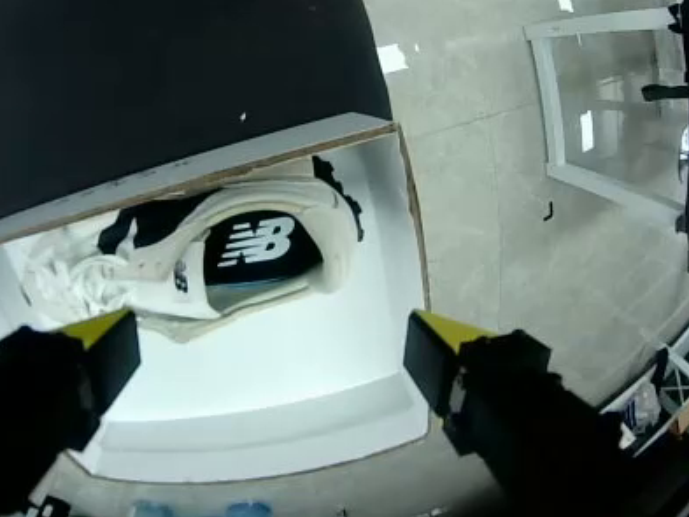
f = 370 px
Input: please estimate depth for the spot at pixel x=516, y=263
Report lengths in inches. Just the number.
Output: 56.0
Input: please estimate depth for the spot at pixel x=109, y=200
Report lengths in inches. Just the number.
Output: 7.3
Input: please estimate depth for the spot at pixel x=430, y=55
Report lengths in inches. Just the number.
Output: 39.6
Input: please estimate depth for the spot at pixel x=123, y=84
Report lengths in inches. Just the number.
Output: 9.2
Input: please estimate depth for the spot at pixel x=279, y=225
Report lengths in inches. Just the number.
Output: 10.2
